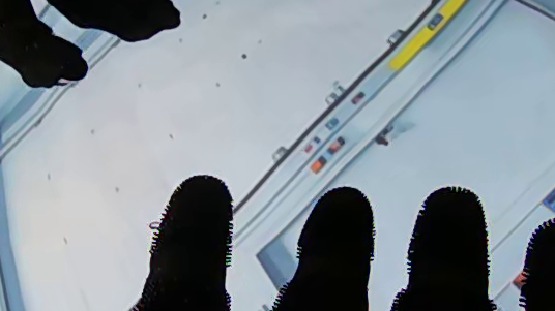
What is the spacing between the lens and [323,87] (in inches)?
26.51

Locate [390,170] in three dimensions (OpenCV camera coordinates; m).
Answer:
(0.116, 0.015, 0.581)

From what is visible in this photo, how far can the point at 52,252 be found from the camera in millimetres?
822

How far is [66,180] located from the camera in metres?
0.885

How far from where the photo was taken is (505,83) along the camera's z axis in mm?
552

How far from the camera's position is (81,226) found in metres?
0.811

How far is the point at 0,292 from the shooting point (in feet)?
2.791

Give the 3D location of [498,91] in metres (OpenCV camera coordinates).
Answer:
(0.218, -0.064, 0.552)

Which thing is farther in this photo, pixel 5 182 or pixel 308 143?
pixel 5 182

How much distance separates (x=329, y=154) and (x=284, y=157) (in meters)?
0.060

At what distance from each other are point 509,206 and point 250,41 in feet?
1.400

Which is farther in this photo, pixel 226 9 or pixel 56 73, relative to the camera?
pixel 226 9

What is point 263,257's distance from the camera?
0.618m

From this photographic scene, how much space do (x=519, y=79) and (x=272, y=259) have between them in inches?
12.19

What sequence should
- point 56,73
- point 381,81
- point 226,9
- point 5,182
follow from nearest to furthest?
point 56,73 < point 381,81 < point 226,9 < point 5,182

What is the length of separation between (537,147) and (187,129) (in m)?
0.446

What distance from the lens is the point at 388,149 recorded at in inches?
23.33

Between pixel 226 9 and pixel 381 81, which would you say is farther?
pixel 226 9

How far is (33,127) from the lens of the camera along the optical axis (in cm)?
102.9

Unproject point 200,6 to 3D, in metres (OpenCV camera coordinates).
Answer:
(-0.124, -0.242, 0.899)

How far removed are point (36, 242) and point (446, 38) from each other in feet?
2.126

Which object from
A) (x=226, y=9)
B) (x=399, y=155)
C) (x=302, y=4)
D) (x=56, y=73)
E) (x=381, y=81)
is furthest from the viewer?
(x=226, y=9)

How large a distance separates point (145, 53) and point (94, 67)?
0.136 meters
